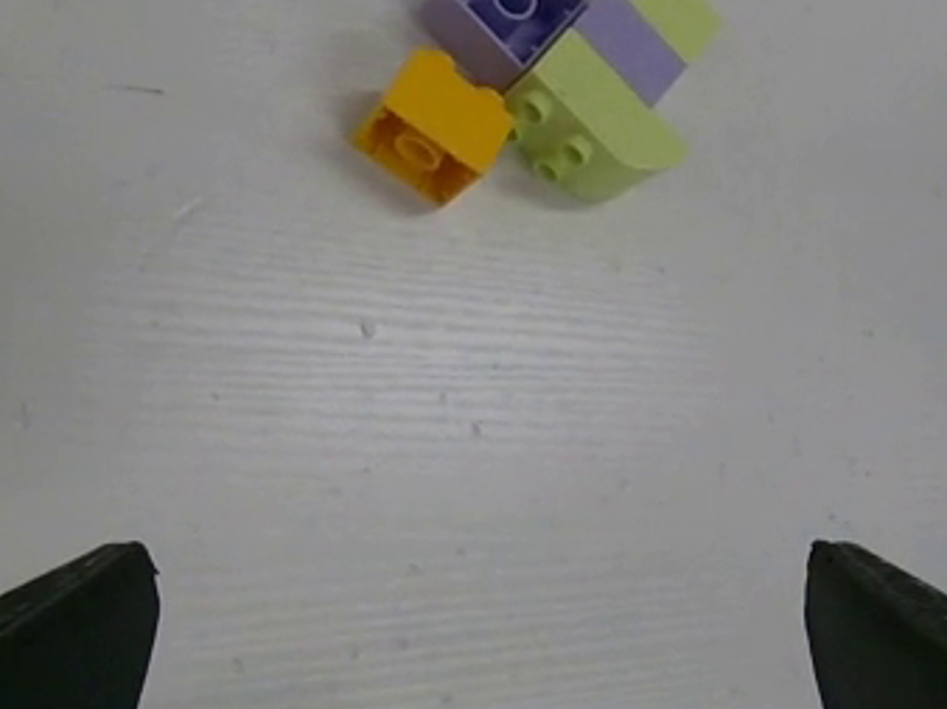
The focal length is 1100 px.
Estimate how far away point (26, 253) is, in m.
0.26
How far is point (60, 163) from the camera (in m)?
0.27
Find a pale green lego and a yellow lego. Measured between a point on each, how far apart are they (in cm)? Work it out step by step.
Pale green lego: at (592, 138), depth ~ 29.6 cm
Yellow lego: at (435, 130), depth ~ 27.6 cm
Difference in the image plane ~ 4.1 cm
Depth difference = 29.6 - 27.6 = 2.0 cm
Straight-line distance = sqrt(difference in the image plane**2 + depth difference**2) = sqrt(4.1**2 + 2.0**2) = 4.6 cm
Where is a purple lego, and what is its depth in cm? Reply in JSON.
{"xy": [502, 9], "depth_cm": 29.6}
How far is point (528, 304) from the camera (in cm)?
31.7
